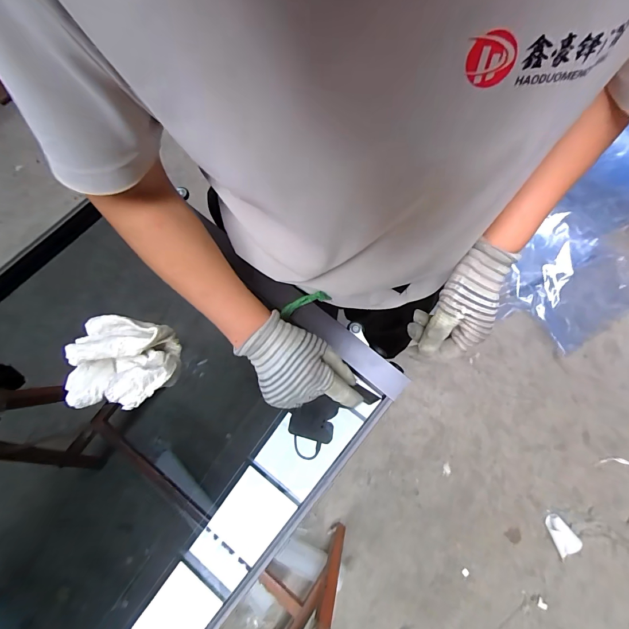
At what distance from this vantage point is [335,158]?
0.213 m

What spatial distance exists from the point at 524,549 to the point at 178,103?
1.494m

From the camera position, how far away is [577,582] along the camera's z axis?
3.537 feet

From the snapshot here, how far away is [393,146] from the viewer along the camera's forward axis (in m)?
0.205

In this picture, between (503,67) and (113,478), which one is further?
(113,478)

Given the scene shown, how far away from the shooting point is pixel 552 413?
1.216m

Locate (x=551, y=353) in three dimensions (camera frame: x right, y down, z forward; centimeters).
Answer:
(89.4, 14.8, 127.6)

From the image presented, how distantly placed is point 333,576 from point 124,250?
1.374 m

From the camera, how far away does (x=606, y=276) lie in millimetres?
1351

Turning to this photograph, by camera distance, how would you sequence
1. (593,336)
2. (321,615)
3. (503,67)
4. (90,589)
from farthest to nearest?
1. (593,336)
2. (90,589)
3. (321,615)
4. (503,67)

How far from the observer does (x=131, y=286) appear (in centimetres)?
147.1

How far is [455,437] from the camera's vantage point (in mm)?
1225

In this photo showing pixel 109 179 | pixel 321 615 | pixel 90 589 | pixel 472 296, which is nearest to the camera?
pixel 109 179

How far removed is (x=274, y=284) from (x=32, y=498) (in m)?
1.497

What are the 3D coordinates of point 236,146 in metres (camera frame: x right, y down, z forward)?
(-0.050, -0.108, 0.217)

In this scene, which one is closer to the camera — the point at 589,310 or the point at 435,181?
the point at 435,181

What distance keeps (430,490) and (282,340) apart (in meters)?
1.086

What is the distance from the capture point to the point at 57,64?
197mm

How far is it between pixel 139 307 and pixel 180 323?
1.054 ft

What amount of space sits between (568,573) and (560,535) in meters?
0.120

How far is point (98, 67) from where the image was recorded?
20.2 centimetres

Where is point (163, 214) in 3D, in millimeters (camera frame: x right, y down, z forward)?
(-141, -94, 317)

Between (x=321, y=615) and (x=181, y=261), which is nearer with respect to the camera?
(x=181, y=261)
